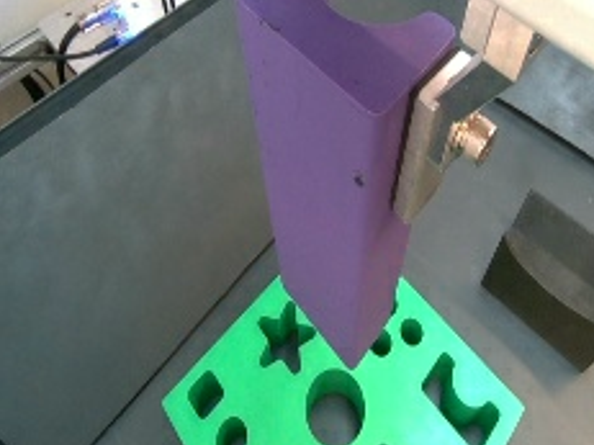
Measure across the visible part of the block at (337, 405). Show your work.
True span: about 31.4 cm
Edge pixels: (165, 405), (520, 405)
Span in the image = 520 - 165 = 355 px
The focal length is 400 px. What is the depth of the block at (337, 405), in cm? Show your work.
Depth = focal length * true span / span in the image = 400 * 31.4 / 355 = 35.4 cm
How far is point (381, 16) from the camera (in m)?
0.574
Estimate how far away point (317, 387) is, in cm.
38.2
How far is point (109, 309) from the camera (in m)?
0.391
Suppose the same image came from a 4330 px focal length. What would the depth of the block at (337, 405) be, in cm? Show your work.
Depth = focal length * true span / span in the image = 4330 * 31.4 / 355 = 383.0 cm
